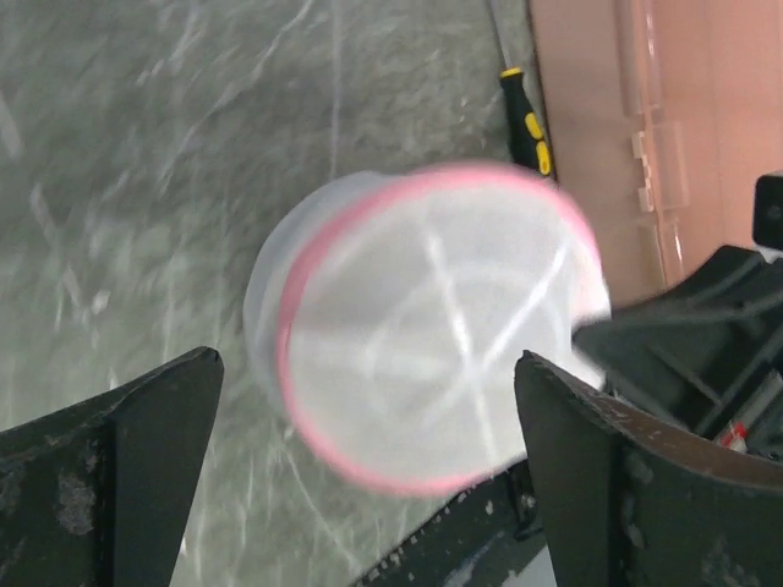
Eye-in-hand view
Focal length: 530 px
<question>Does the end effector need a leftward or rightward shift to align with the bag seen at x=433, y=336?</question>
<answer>Right.</answer>
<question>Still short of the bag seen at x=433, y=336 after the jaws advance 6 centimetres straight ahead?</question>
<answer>nope</answer>
